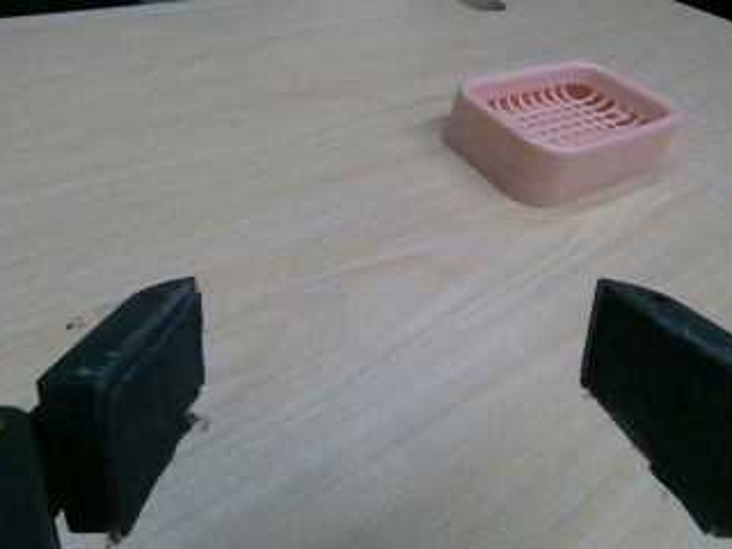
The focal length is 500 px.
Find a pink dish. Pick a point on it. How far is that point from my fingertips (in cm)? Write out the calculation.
Where the fingertips would meet: at (392, 307), depth ≈ 11.4 cm
Pink dish: at (593, 145), depth ≈ 24.8 cm
Forward = object depth − fingertip depth = 24.8 − 11.4 = 13.4 cm
Right of the fingertips ≈ 11.3 cm
Down from the fingertips ≈ -7.3 cm
Distance = √(forward² + right² + down²) = √(13.4² + 11.3² + (-7.3)²) = 19.0 cm
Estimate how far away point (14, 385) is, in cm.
16.8
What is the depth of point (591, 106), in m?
0.316
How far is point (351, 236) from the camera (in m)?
0.235
